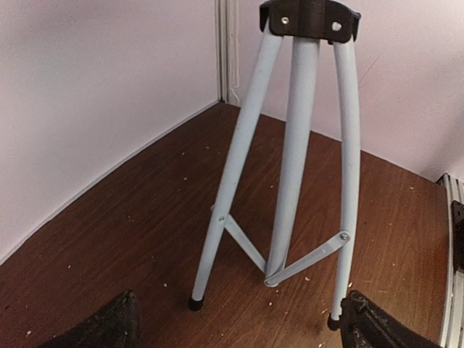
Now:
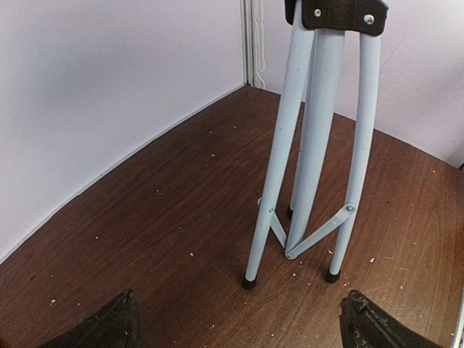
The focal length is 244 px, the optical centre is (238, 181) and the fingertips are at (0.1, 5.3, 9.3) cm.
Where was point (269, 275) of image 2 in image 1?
[245, 305]
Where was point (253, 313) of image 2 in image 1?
[230, 344]
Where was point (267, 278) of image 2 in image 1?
[243, 308]
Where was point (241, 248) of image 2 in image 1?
[215, 278]
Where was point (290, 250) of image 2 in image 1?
[269, 277]
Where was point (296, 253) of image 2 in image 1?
[275, 280]
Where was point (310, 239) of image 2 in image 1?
[293, 267]
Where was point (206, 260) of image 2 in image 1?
[180, 291]
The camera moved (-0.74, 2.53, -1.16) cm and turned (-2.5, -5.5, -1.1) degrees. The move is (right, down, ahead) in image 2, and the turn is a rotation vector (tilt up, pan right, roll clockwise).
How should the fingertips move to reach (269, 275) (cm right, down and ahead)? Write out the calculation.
In image 1: (245, 305)
Lens distortion: too large to triangulate
Estimated depth: about 32.0 cm
Right of the camera: about 4.3 cm
Down from the camera: about 13.0 cm
Offset = (right, down, depth) - fingertips = (4.3, 13.0, 32.0) - (0.1, 5.3, 9.3) = (4.2, 7.7, 22.7) cm
Between the fingers? no
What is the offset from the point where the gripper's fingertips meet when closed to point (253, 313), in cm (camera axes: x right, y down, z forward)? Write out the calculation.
In image 1: (230, 344)
Lens distortion: too large to triangulate
Estimated depth: about 28.2 cm
Right of the camera: about 1.9 cm
Down from the camera: about 17.0 cm
Offset = (right, down, depth) - fingertips = (1.9, 17.0, 28.2) - (0.1, 5.3, 9.3) = (1.8, 11.7, 18.9) cm
Between the fingers? no
